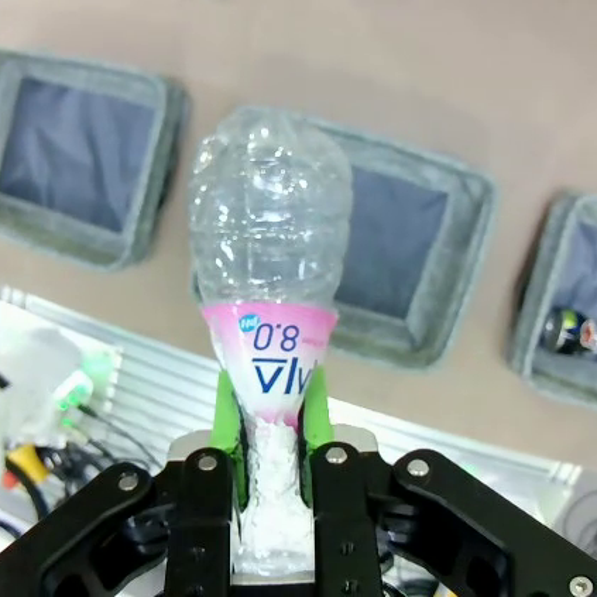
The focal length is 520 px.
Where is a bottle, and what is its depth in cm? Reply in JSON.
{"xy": [271, 181], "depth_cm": 12.8}
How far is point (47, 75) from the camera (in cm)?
59.6
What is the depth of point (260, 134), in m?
0.131
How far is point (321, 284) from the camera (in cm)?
13.0
